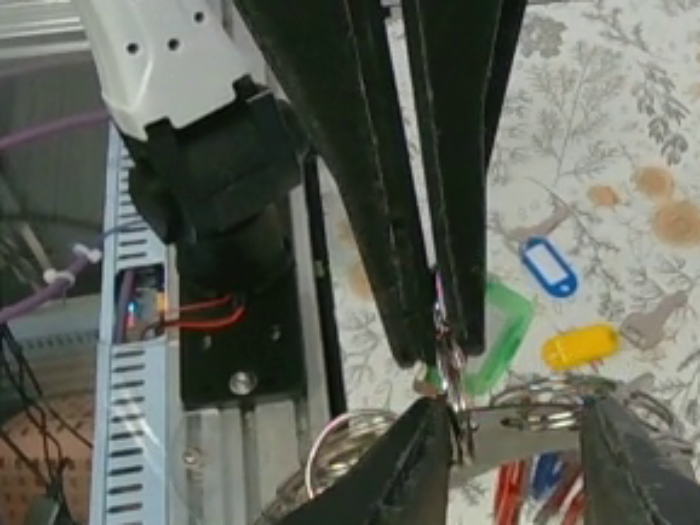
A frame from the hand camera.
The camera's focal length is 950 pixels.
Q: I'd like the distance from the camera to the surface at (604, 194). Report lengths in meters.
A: The surface at (604, 194) sits about 0.630 m away.
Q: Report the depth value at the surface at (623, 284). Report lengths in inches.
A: Depth: 22.9 in.
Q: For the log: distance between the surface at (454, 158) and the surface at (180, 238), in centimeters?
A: About 41.2 cm apart.
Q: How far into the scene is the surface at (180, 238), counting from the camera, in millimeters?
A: About 531 mm.
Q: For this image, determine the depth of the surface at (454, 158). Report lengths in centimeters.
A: It's about 13.1 cm away.
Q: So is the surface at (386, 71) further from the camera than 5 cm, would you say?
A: Yes.
